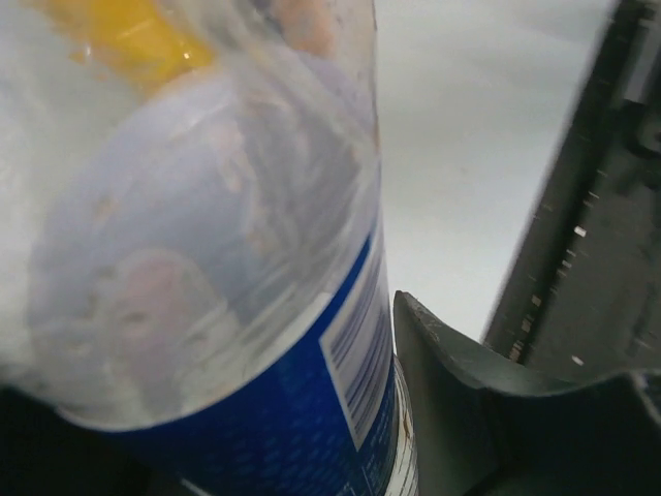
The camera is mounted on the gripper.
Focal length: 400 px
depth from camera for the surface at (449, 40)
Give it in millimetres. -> Estimated at 302 millimetres.
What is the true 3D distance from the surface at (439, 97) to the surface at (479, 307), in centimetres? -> I'd say 15.9 centimetres.
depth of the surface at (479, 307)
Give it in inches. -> That's 11.6 inches.
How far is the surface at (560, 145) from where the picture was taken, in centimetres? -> Looks like 29.0 centimetres.
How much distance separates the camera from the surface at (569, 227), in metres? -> I'd say 0.285 metres.
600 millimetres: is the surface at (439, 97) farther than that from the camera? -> no
